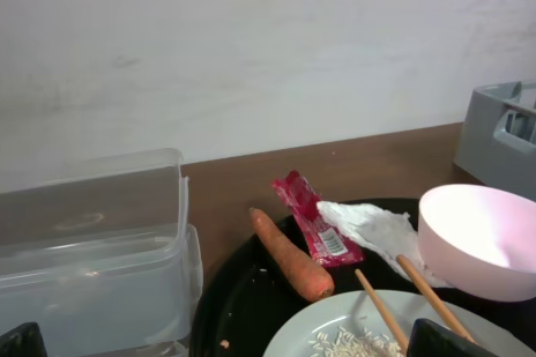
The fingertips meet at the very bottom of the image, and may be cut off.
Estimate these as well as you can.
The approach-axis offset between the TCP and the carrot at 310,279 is 7.6 inches.
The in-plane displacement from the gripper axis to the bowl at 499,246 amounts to 10.0 inches right and 4.5 inches down.
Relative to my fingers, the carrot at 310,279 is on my right.
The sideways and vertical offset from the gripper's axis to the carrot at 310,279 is 2.7 inches right and 4.9 inches down.
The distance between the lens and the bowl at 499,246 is 13.8 inches.
